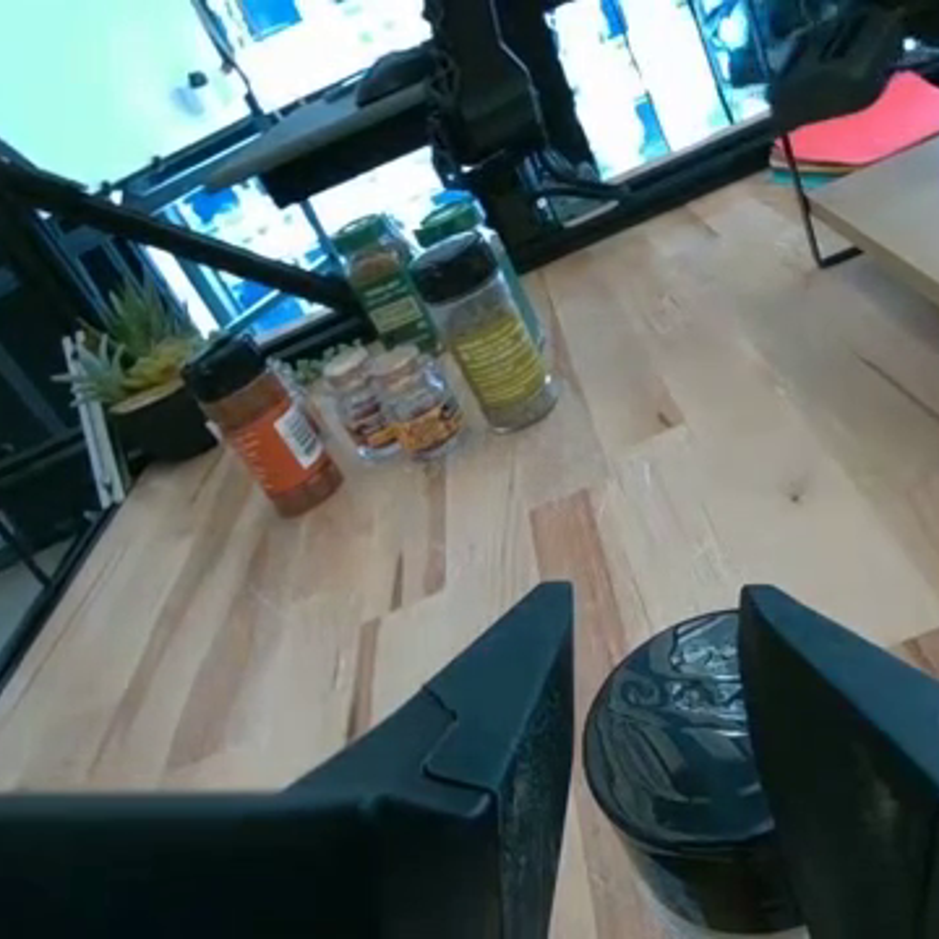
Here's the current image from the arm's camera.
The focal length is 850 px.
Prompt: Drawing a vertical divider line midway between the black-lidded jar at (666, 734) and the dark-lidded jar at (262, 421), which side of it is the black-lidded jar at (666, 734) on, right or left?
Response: right

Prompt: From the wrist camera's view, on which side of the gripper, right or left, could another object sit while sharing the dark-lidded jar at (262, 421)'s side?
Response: left

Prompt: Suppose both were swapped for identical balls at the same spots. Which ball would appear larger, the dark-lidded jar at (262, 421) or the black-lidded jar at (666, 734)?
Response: the black-lidded jar

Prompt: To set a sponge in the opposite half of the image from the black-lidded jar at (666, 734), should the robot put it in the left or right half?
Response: left

